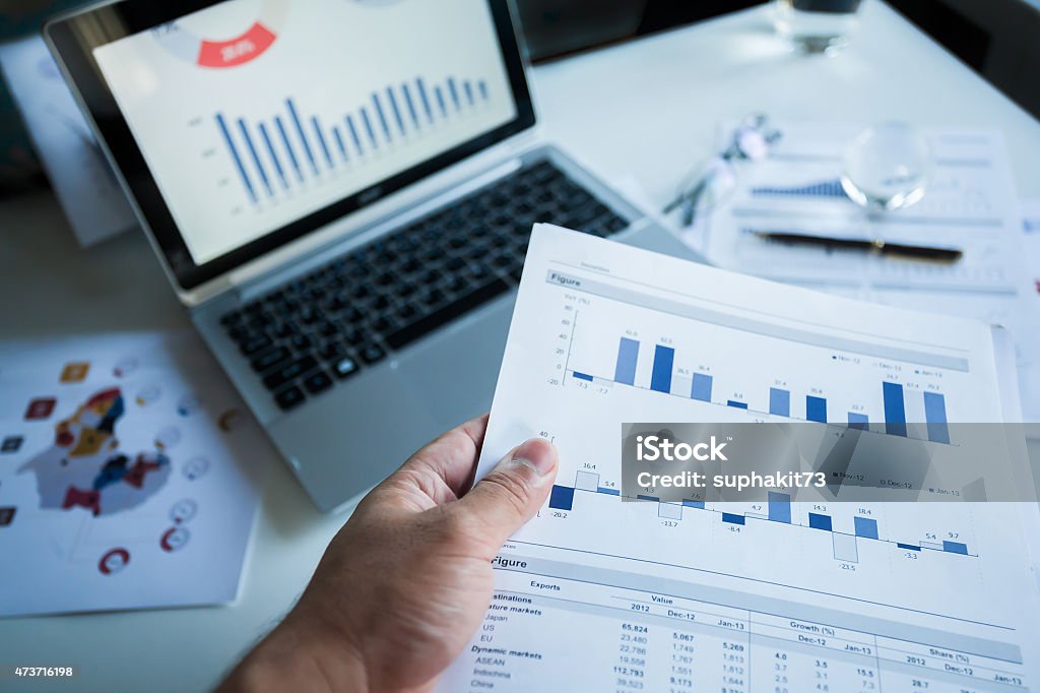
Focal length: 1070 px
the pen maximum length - 12.9cm
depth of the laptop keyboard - 63.8cm
